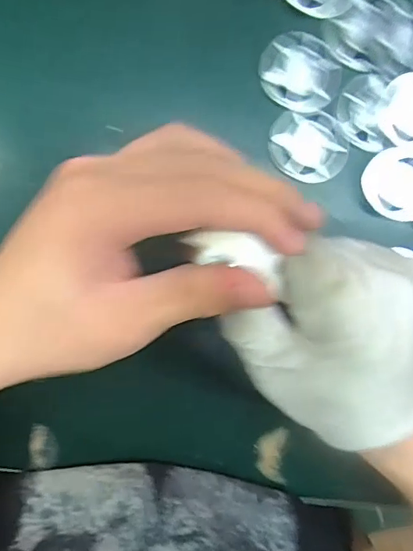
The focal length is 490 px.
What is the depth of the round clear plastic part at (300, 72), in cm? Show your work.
Endpoints: (258, 72), (342, 72)
Real size ≈ 4.7 cm
Apparent size = 342 − 258 = 84 px
Distance = focal length × real size ÷ apparent size = 490 × 4.7 ÷ 84 = 27.4 cm
